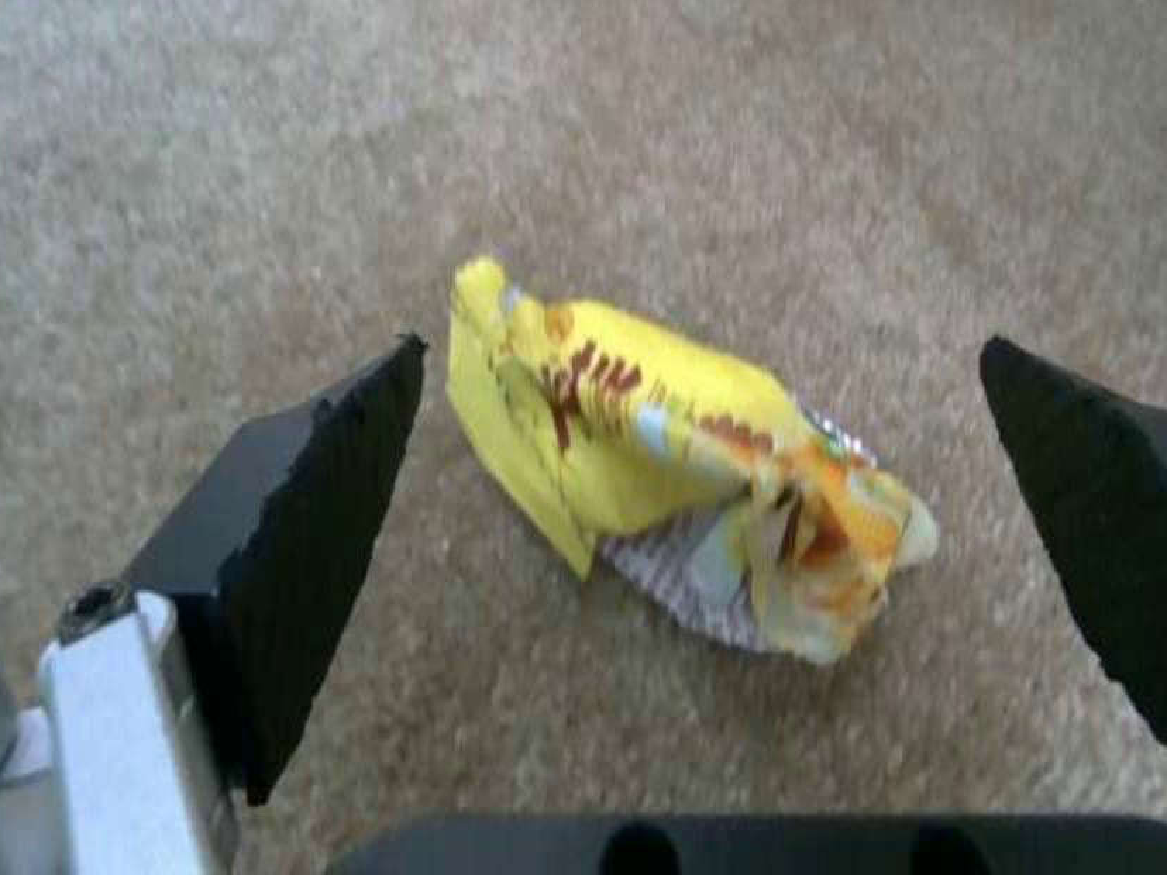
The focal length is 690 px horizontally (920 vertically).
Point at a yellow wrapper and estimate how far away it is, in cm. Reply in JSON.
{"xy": [618, 426], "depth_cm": 12.9}
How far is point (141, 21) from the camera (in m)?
0.232
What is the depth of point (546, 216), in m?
0.208
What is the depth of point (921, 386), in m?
0.193
